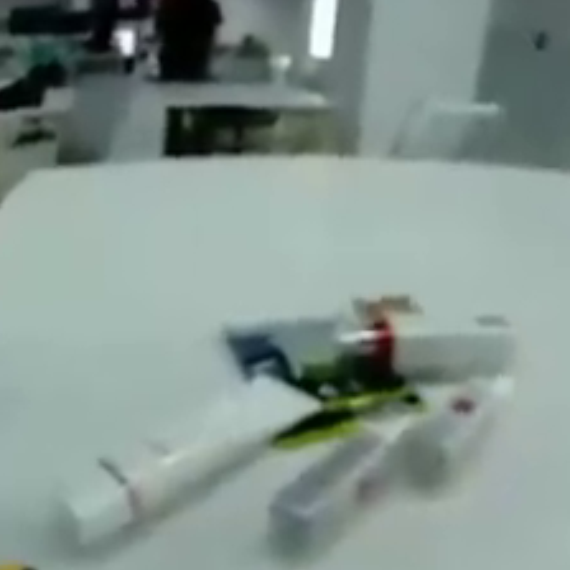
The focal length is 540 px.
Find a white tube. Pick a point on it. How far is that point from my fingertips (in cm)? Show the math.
Where the fingertips would meet: at (340, 537), depth ≈ 12.4 cm
White tube: at (120, 489), depth ≈ 26.4 cm
Ahead = object depth - fingertip depth = 26.4 - 12.4 = 14.0 cm
Right of the fingertips ≈ -12.2 cm
Down from the fingertips ≈ 3.6 cm
Distance = √(ahead² + right² + down²) = √(14.0² + (-12.2)² + 3.6²) = 18.9 cm
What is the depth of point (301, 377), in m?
0.418
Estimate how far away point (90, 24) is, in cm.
397.2
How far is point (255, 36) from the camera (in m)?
5.024
